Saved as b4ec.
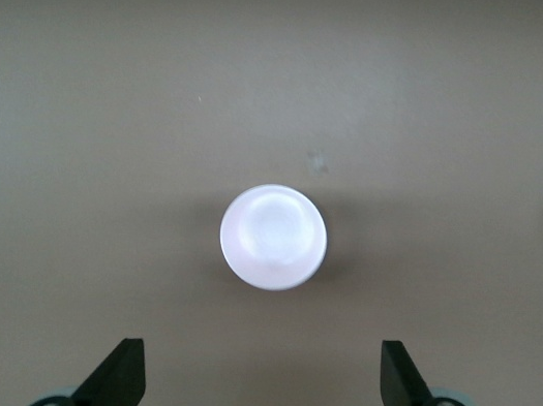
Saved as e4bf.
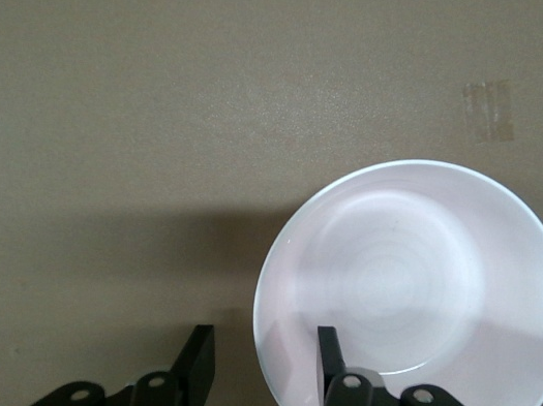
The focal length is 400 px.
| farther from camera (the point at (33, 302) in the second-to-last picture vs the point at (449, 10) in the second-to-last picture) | the point at (33, 302) in the second-to-last picture |
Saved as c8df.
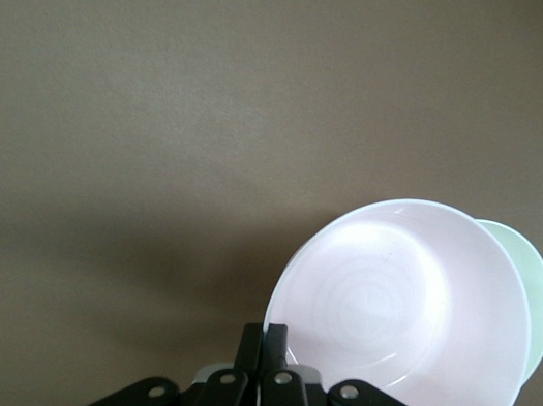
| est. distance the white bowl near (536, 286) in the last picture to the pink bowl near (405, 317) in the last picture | 0.13 m |
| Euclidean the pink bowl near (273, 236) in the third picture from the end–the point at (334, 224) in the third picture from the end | 0.08 m |
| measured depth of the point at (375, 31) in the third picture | 0.26 m |
